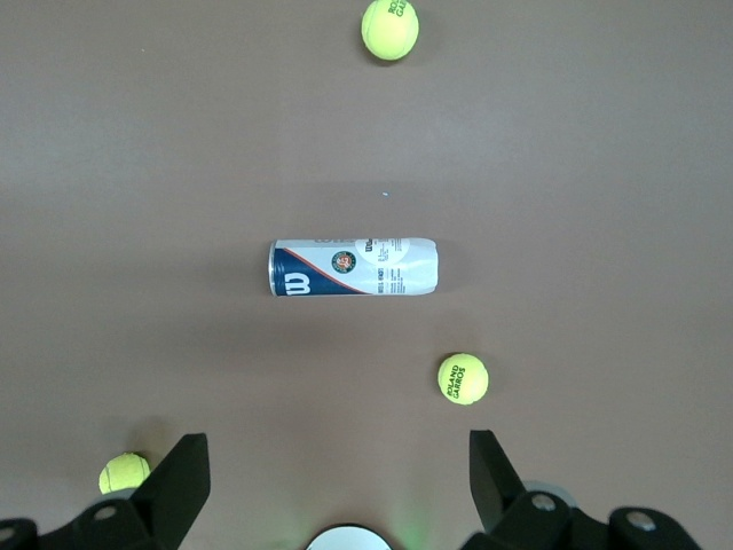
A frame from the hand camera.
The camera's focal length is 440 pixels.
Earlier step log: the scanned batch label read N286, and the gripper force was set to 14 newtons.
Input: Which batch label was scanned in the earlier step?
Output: Batch label N286
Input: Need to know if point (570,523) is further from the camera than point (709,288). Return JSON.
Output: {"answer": false}
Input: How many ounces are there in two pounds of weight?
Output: There are 32 ounces in two pounds.
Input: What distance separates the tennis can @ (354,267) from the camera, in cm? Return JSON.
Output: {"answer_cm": 55.0}
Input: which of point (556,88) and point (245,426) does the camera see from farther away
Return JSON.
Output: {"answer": "point (245,426)"}
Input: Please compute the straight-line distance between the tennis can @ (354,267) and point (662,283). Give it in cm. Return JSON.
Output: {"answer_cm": 43.8}
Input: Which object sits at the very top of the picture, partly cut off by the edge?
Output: It is a yellow-green tennis ball.
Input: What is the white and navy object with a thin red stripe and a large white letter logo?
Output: It is a Wilson tennis ball can.
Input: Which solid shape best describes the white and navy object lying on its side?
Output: Cylinder
